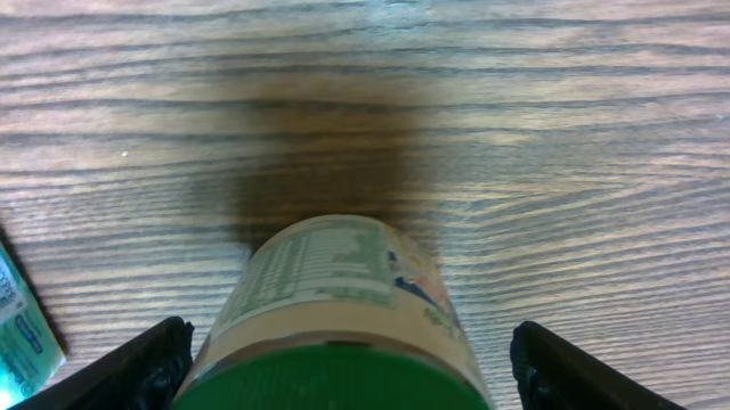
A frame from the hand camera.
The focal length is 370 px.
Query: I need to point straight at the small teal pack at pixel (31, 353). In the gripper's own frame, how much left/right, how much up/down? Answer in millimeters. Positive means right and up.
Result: (-105, -21)
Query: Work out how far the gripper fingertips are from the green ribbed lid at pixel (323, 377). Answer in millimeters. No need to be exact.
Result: 41
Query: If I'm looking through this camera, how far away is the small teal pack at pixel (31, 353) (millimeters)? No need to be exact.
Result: 117
